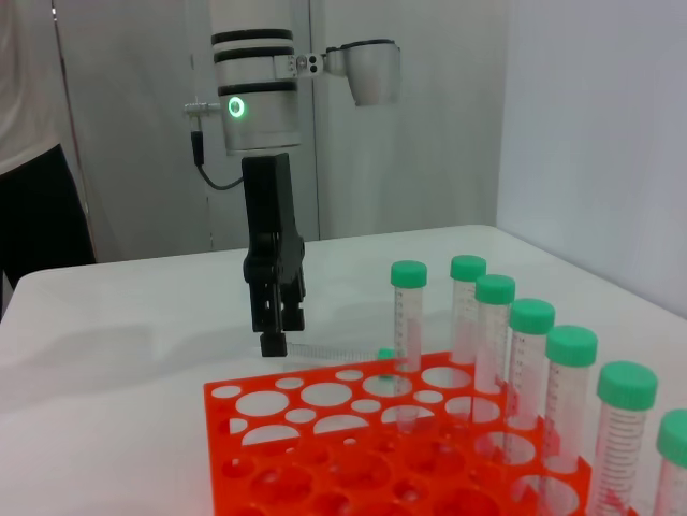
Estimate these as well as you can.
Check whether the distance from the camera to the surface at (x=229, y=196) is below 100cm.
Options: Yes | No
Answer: No
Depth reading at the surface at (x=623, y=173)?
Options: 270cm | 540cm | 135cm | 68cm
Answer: 68cm
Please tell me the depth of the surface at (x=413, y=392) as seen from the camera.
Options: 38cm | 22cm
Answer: 38cm
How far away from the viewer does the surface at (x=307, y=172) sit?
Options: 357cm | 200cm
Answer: 200cm
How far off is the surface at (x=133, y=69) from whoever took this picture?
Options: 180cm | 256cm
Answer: 180cm
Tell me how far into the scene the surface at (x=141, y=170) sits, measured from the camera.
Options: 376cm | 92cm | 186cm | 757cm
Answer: 186cm
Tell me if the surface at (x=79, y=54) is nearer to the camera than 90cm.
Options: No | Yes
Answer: No
